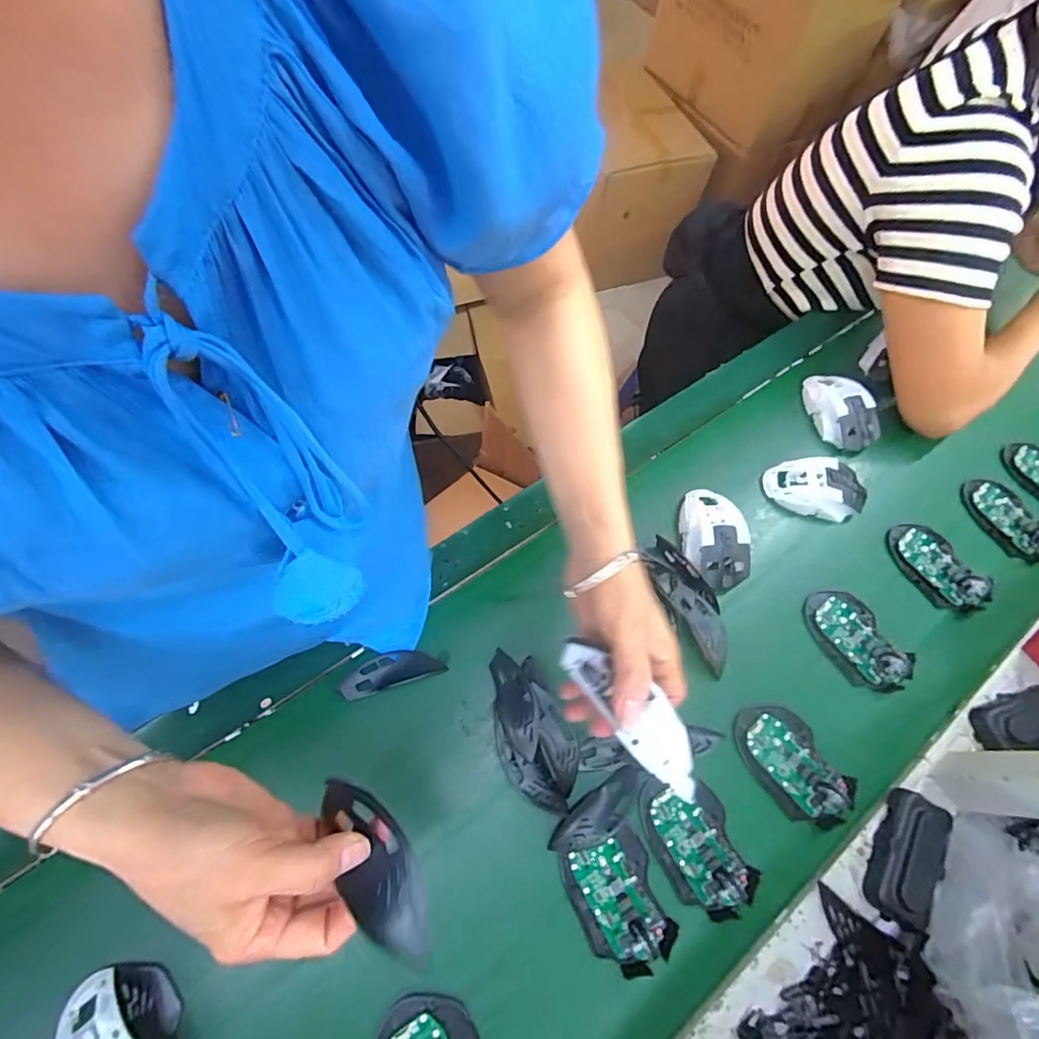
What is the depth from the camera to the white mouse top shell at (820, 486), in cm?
60.9
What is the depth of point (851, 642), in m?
0.530
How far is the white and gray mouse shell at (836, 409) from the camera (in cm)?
66.6
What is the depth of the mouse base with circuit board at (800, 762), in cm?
48.8
